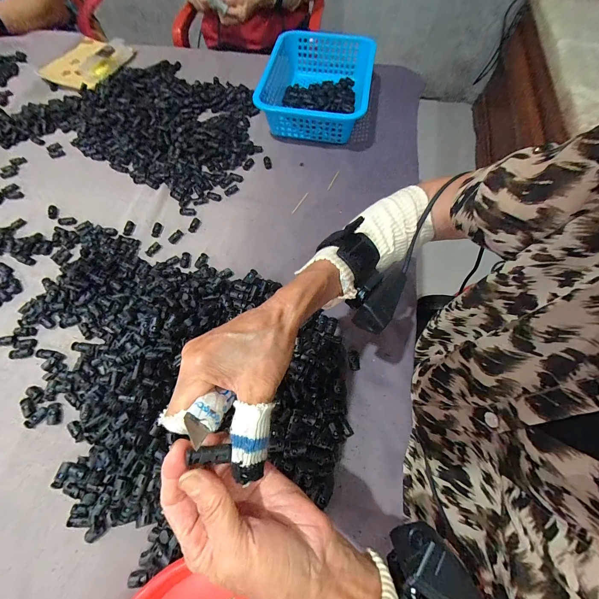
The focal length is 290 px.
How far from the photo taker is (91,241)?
0.498m

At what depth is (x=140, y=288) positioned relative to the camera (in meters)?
0.445

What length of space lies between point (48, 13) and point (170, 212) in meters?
0.867

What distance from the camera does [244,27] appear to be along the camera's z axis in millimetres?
797

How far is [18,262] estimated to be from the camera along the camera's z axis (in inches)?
19.07

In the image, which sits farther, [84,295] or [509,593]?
[84,295]

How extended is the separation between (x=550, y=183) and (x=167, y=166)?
0.606 m

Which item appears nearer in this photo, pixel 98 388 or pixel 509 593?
pixel 509 593

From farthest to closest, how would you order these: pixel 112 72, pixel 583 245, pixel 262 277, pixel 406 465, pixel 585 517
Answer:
pixel 112 72 → pixel 262 277 → pixel 406 465 → pixel 583 245 → pixel 585 517

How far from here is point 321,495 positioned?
0.338m

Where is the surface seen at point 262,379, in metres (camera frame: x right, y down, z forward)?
(-0.024, 0.051, 0.183)

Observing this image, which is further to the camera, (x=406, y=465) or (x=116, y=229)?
(x=116, y=229)

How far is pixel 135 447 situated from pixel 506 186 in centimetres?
43.9

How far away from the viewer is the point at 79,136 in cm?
62.6

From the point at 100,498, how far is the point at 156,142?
1.992 ft

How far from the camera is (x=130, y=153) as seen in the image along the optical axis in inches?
23.14

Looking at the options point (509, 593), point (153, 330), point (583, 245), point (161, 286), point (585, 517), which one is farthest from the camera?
point (161, 286)

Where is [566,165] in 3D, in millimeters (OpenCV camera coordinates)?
(180, -91, 192)

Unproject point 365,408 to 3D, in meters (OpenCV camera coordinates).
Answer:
(0.089, 0.146, 0.384)

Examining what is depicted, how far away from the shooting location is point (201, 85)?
0.655m

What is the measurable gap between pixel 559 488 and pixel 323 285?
207 mm

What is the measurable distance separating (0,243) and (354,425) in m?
0.656

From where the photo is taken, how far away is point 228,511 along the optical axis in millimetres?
167
